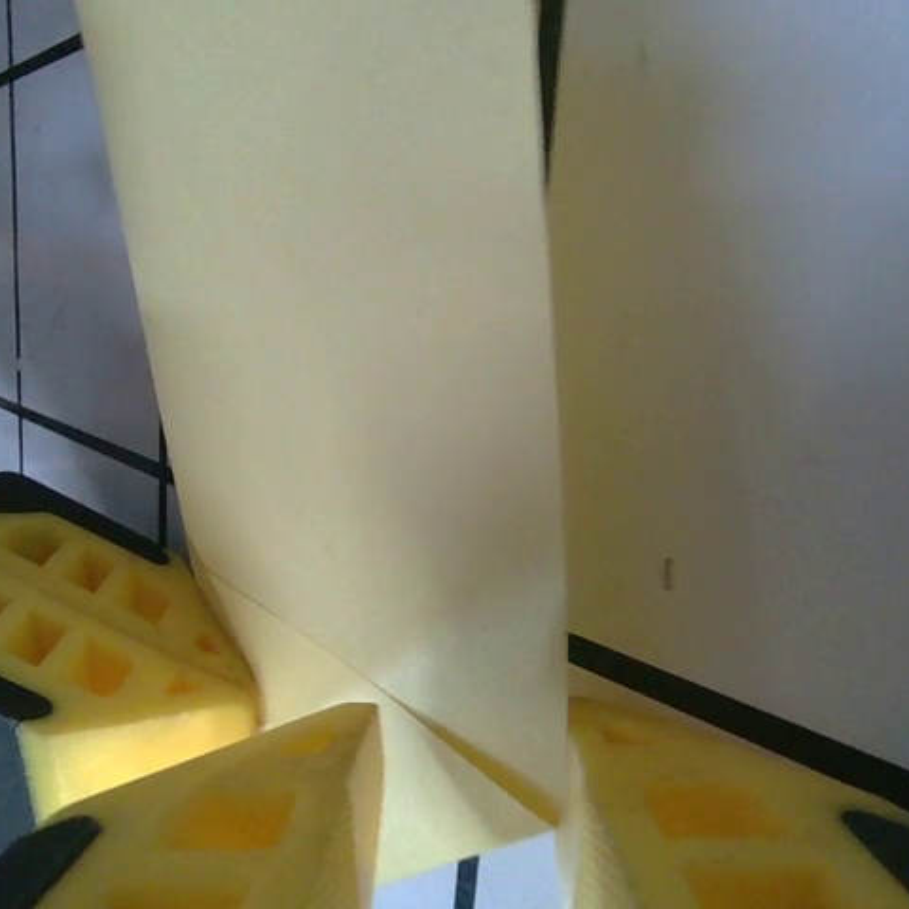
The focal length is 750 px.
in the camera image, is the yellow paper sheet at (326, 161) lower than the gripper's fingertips no
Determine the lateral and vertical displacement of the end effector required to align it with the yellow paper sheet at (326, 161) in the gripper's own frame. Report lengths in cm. 1.9 to the left / 6.4 up
